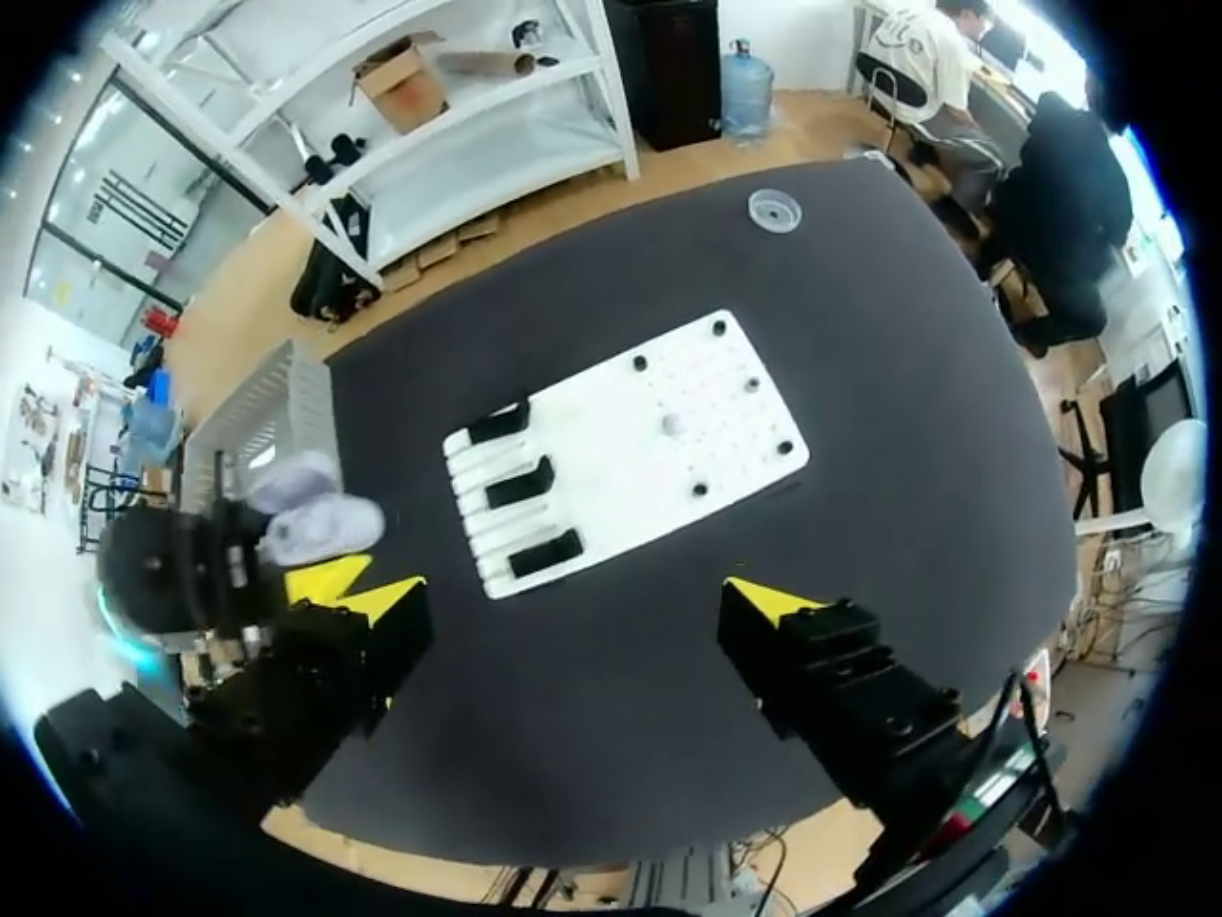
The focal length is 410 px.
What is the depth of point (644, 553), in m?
0.320
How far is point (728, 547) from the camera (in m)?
0.307
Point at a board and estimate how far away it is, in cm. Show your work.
Location: (631, 447)
Endpoints: (578, 372), (655, 537)
Span in the image = √((655 − 578)² + (537 − 372)²) = 182 px
Real span ≈ 15.9 cm
Depth = focal length × real span ÷ span in the image = 410 × 15.9 ÷ 182 = 35.8 cm
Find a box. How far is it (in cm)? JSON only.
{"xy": [258, 411], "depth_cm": 44.3}
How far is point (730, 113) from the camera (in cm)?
117.0
